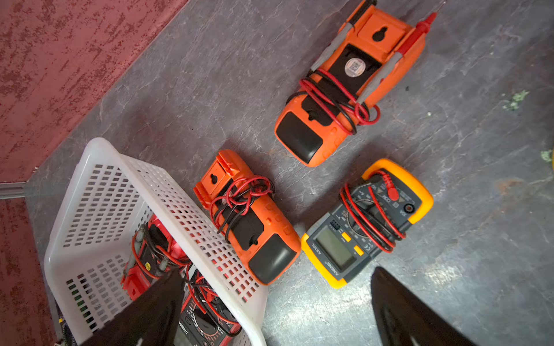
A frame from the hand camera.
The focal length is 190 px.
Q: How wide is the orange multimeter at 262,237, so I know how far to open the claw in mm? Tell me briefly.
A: Somewhere near 75 mm.
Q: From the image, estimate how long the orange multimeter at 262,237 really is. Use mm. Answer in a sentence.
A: It measures roughly 164 mm.
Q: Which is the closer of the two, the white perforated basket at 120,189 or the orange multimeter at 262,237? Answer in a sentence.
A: That would be the orange multimeter.
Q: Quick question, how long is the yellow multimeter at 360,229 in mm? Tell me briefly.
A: 141 mm, roughly.
